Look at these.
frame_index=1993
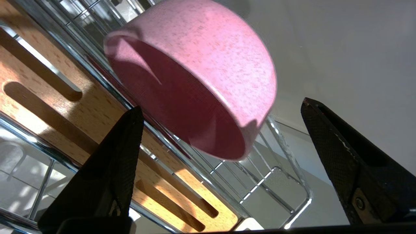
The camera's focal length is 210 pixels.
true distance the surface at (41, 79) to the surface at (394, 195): 15 cm
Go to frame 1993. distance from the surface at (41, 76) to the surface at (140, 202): 10 cm
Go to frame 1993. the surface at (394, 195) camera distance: 6 cm
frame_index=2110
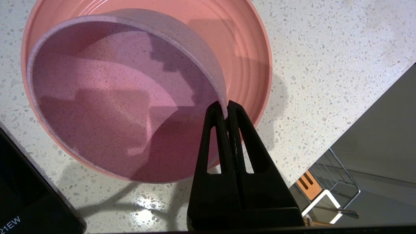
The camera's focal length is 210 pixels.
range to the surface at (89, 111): 16 cm
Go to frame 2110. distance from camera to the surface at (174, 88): 18 cm
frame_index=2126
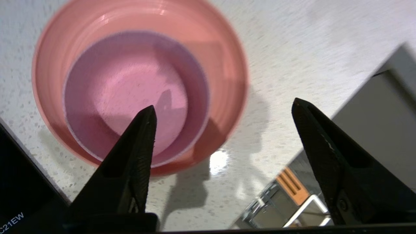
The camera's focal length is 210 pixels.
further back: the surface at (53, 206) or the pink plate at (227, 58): the pink plate at (227, 58)
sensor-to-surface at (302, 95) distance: 28 cm
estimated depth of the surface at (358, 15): 32 cm
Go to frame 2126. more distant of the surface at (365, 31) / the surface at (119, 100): the surface at (365, 31)
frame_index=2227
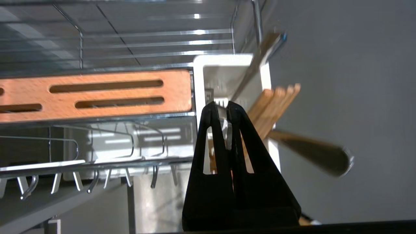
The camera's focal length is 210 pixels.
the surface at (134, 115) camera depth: 21 cm
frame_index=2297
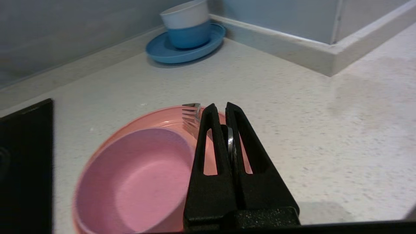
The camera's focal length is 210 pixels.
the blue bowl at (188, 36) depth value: 51 cm
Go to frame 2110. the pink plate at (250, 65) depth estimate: 22 cm
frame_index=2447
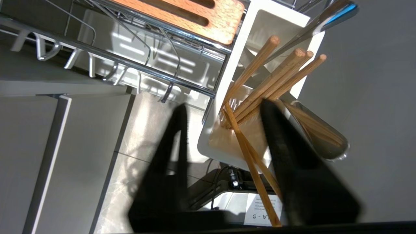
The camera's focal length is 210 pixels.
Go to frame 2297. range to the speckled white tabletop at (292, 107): 33 cm
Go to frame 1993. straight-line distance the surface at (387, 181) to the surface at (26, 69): 16 cm
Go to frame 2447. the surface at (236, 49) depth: 20 cm
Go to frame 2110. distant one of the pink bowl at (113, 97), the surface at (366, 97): the surface at (366, 97)
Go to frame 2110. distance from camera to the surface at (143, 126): 19 cm
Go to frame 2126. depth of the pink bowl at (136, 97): 23 cm
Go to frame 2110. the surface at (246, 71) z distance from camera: 22 cm
